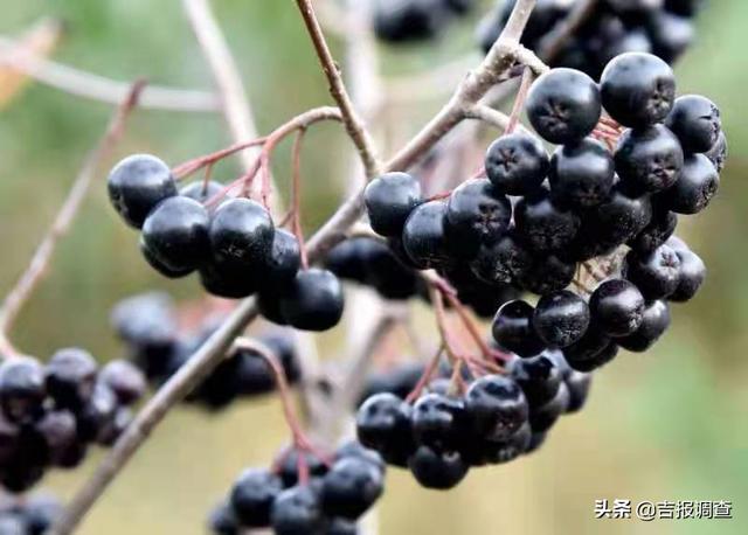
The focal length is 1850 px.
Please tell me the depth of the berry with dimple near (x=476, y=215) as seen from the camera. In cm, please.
23.8 cm.
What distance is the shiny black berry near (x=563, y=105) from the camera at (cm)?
23.3 cm.
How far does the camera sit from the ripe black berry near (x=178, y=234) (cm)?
25.6 cm.
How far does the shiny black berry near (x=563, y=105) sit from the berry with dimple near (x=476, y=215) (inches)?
0.7 in.
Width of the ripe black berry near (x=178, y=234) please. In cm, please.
1.0 cm.
